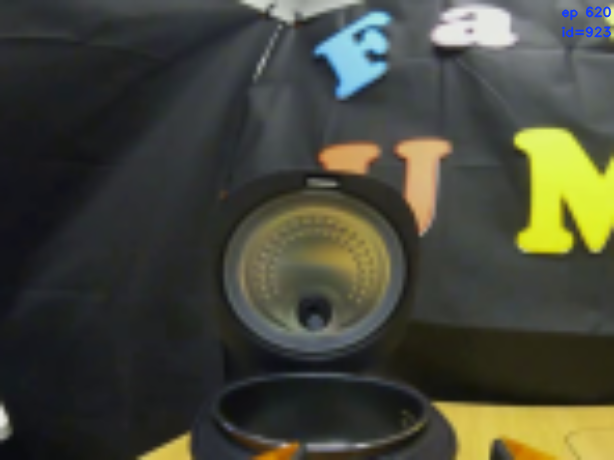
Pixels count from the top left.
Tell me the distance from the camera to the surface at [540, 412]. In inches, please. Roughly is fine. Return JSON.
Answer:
{"answer_in": 18}
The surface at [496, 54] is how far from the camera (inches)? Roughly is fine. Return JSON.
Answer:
{"answer_in": 27}
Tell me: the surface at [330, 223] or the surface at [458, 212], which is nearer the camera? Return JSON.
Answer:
{"answer": "surface at [330, 223]"}
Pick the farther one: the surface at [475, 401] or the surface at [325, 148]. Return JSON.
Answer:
{"answer": "surface at [325, 148]"}
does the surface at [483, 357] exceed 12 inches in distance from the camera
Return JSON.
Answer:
{"answer": true}
